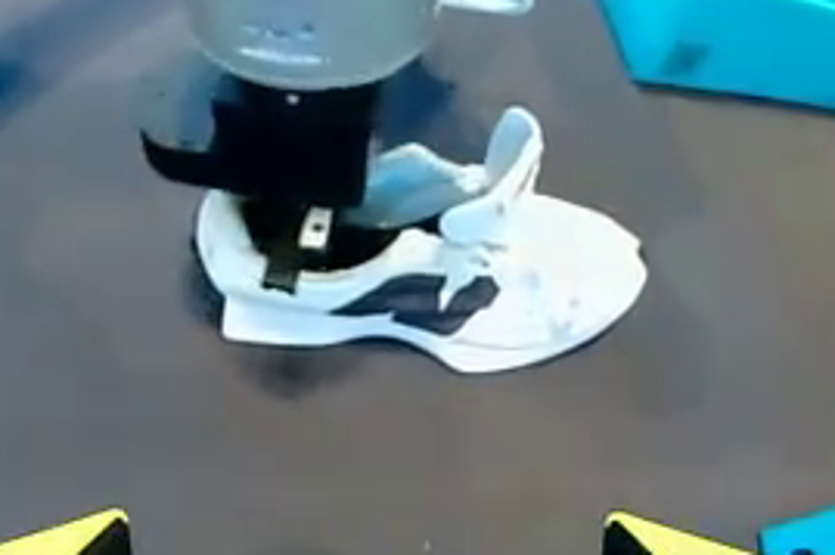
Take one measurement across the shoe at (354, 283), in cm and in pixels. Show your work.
Actual span ~ 25.9 cm
Edges: (220, 321), (600, 216)
Apparent span = sqrt((600 - 220)**2 + (321 - 216)**2) = 394 px
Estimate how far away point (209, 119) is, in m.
0.28
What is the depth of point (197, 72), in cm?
29.7
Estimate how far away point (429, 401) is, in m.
0.41
